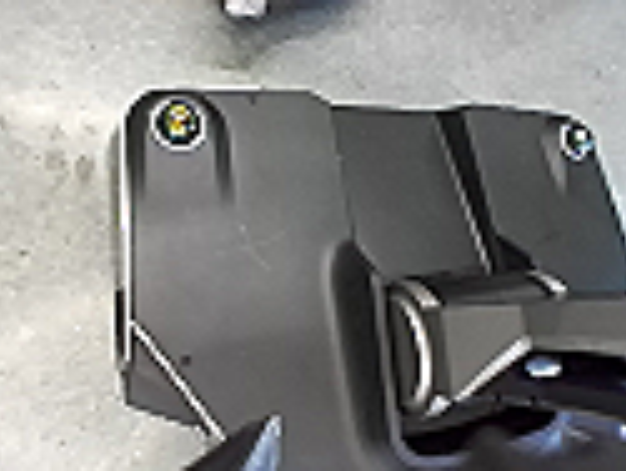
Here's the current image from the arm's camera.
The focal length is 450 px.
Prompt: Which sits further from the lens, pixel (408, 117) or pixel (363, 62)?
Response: pixel (363, 62)

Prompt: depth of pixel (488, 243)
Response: 56.7 centimeters

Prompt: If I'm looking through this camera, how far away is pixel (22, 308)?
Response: 67.5 centimeters

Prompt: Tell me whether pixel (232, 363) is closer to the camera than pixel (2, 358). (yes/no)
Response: yes

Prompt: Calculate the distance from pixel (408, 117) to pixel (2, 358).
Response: 65.9 centimeters

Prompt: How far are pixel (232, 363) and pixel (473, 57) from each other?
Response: 90.1 centimeters

